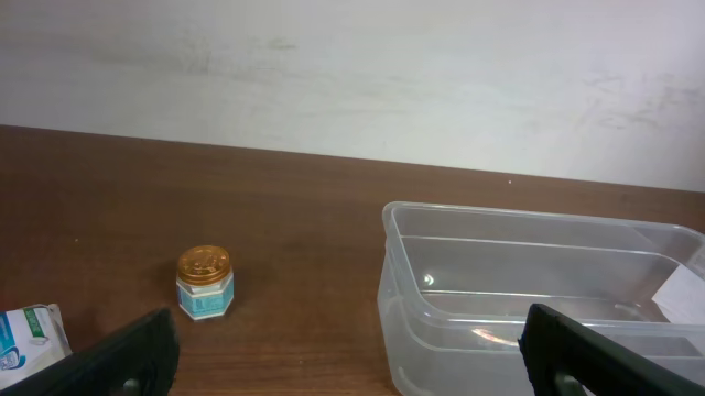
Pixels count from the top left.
Query: If a wipe transition reveals the image starting from the left edge, is the gripper revealed after or before the jar?
Result: after
Query: In the camera view, which side of the jar, right or left, faces toward the gripper?
Result: right
